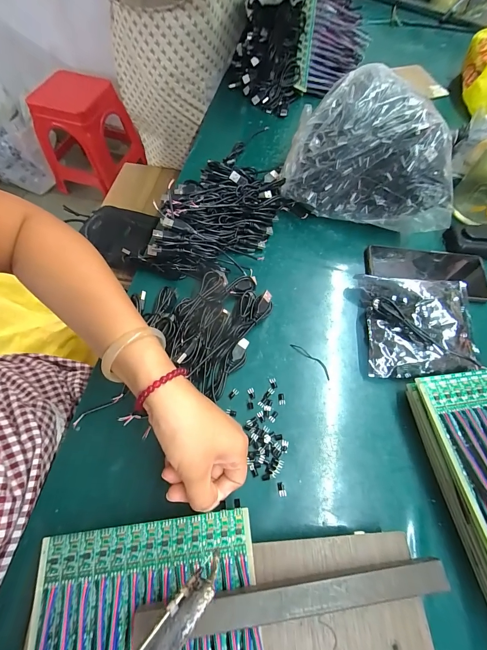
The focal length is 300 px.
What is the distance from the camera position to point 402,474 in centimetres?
31.0

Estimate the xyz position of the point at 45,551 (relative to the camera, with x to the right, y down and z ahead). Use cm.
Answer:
(-15.7, 17.9, 23.6)

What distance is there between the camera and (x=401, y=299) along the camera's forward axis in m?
0.38

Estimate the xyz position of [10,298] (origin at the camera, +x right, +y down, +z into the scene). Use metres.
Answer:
(-0.682, -0.077, 0.875)

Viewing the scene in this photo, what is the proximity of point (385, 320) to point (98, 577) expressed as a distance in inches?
14.66

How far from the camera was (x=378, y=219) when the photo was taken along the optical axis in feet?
1.40

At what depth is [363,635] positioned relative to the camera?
227 mm

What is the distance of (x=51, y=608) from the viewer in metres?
0.22

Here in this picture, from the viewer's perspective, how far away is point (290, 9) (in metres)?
0.46

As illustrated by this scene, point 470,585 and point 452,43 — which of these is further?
point 452,43

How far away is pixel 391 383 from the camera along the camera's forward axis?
0.35 metres

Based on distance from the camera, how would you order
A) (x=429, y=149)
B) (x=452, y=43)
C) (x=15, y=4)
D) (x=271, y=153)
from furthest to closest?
(x=15, y=4) → (x=452, y=43) → (x=271, y=153) → (x=429, y=149)

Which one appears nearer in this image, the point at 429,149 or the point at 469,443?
the point at 469,443

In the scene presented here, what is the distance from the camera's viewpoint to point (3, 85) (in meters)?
1.32

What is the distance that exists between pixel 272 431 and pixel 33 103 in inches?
56.82

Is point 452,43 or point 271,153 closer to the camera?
point 271,153

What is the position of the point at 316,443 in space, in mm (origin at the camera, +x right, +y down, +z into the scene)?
(77, 126, 316)

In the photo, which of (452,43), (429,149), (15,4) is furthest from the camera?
(15,4)

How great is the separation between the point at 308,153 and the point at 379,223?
0.14 metres

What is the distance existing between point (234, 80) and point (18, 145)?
122.7cm

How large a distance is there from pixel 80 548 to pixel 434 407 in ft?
1.12

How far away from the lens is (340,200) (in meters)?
0.43

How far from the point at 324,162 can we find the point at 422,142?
112 mm
